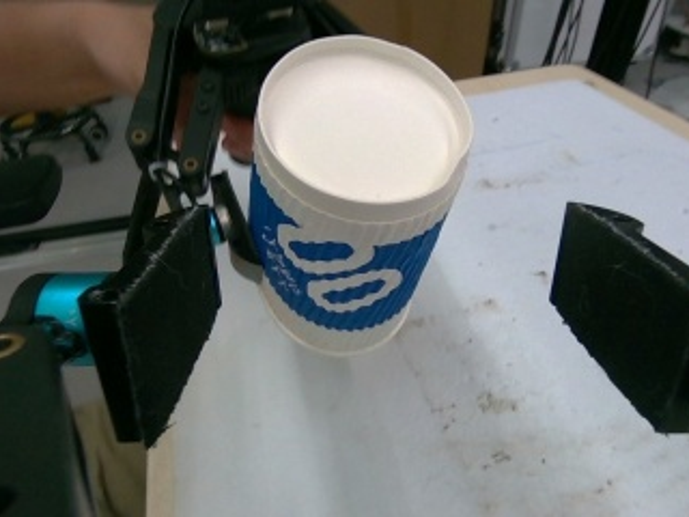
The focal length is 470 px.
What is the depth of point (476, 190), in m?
0.418
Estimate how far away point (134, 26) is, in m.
0.265
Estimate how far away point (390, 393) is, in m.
0.269
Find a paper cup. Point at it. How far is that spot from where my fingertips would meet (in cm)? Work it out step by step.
Where the fingertips would meet: pixel (386, 285), depth ≈ 11.2 cm
Paper cup: pixel (362, 128), depth ≈ 13.9 cm
Forward = object depth − fingertip depth = 13.9 − 11.2 = 2.7 cm
Right of the fingertips ≈ -0.5 cm
Down from the fingertips ≈ -4.5 cm
Total distance = √(forward² + right² + down²) = √(2.7² + (-0.5)² + (-4.5)²) = 5.3 cm
